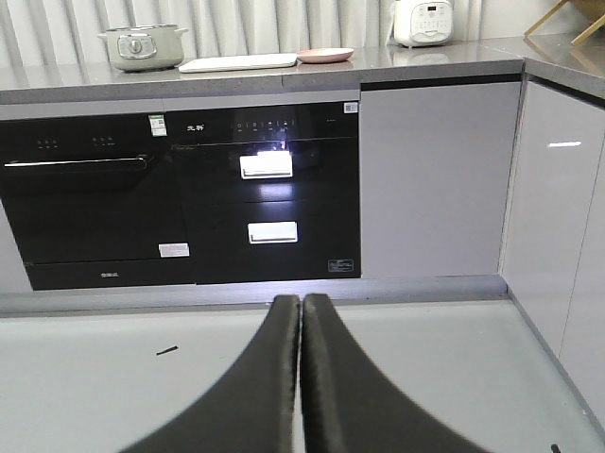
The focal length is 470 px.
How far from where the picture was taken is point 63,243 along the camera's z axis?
1607 millimetres

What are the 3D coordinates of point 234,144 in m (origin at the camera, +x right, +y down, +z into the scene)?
(-0.204, -0.211, 1.448)

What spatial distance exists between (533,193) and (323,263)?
2.266ft

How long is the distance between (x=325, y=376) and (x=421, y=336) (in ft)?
4.98

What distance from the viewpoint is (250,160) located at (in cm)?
146.9

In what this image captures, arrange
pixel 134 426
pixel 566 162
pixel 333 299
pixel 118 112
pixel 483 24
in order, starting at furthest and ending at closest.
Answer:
pixel 483 24 > pixel 333 299 > pixel 118 112 > pixel 134 426 > pixel 566 162

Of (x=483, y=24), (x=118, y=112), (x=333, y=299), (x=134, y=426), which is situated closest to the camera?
(x=134, y=426)

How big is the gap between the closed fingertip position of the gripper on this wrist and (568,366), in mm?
1256

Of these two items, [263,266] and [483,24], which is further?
[483,24]

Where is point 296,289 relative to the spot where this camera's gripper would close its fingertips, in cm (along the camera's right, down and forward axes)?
(-1.6, 24.6, 156.1)

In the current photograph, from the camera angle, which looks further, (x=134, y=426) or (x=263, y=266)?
(x=263, y=266)

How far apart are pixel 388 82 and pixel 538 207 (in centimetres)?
53.8

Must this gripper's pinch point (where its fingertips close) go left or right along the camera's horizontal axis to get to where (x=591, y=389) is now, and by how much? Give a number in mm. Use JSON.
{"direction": "right", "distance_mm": 645}

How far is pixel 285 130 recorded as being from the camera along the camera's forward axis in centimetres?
142.4

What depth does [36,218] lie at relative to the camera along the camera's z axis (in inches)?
61.68

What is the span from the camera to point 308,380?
0.324ft

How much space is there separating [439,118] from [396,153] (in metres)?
0.16

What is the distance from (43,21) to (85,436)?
162.4cm

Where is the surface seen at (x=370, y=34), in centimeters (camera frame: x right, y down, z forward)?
(28.0, -72.3, 189.7)

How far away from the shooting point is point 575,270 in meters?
1.09

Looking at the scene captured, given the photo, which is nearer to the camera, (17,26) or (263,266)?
(263,266)

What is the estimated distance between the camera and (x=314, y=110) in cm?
139.5

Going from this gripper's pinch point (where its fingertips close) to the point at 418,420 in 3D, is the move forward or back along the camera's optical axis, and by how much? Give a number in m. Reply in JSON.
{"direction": "back", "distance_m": 0.051}

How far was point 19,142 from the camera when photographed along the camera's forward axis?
57.54 inches

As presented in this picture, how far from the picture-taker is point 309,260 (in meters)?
1.62

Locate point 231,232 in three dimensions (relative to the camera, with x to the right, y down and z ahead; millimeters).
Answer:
(-236, 67, 1583)
